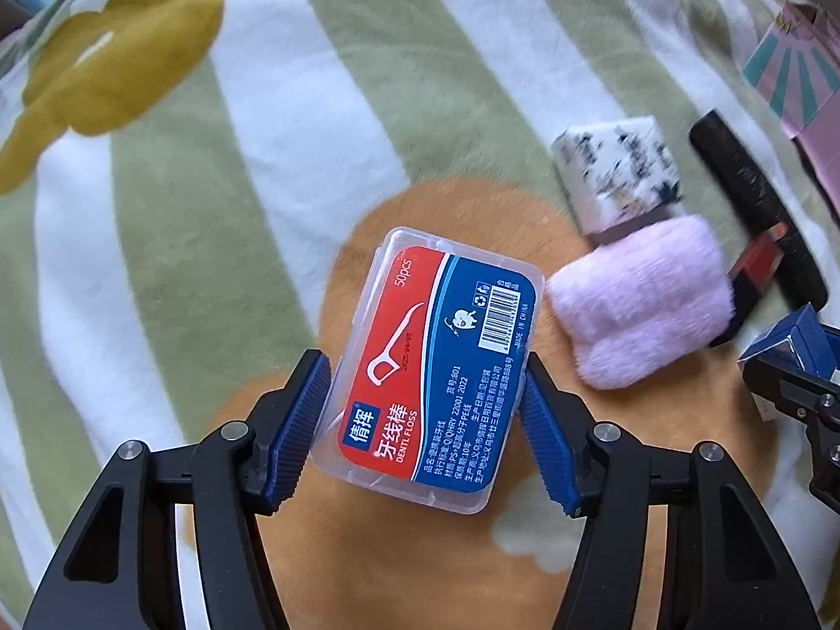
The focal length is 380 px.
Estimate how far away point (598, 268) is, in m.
0.133
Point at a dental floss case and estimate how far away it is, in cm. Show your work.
Location: (423, 398)
Edges: (347, 344), (519, 398)
Size in pixels = sqrt((519 - 347)**2 + (398 - 344)**2) = 180 px
Physical size ~ 5.0 cm
Distance = focal length * physical size / size in pixels = 380 * 5.0 / 180 = 10.6 cm
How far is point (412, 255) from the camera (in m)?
0.112
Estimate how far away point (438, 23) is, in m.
0.181
